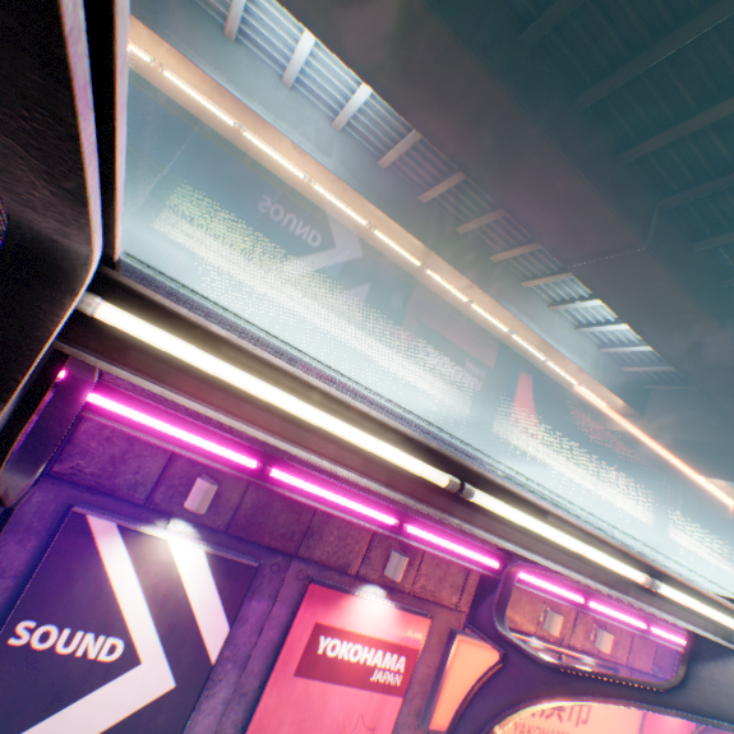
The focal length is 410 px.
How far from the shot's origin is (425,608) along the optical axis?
7.74 m

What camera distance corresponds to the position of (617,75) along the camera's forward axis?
7946 mm

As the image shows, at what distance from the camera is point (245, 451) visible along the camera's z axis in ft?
17.0

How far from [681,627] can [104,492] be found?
1448 centimetres

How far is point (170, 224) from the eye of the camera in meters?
24.2

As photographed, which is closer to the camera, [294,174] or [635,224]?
[635,224]

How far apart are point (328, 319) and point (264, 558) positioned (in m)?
23.9

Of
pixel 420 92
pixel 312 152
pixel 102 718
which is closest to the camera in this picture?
pixel 102 718

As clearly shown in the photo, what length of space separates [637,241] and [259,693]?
11.8 meters

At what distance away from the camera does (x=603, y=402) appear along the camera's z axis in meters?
19.8

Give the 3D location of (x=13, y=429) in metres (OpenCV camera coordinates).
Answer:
(-1.75, 0.31, 1.96)

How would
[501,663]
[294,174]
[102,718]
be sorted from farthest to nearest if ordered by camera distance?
1. [294,174]
2. [501,663]
3. [102,718]

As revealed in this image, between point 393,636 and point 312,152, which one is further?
point 312,152

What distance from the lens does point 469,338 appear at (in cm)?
3637

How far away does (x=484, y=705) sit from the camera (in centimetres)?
650

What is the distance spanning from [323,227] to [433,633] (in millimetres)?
47785

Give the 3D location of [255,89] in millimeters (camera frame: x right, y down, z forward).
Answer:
(-3056, -7601, 10861)

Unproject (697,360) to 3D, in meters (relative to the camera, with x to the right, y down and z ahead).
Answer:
(10.51, -0.23, 13.47)

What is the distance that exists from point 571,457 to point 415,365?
13.0 metres

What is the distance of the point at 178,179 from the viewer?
24.4 meters

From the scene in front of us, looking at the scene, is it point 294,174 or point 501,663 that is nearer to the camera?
point 501,663

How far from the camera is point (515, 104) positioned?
26.0 ft

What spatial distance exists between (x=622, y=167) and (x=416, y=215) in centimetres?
576
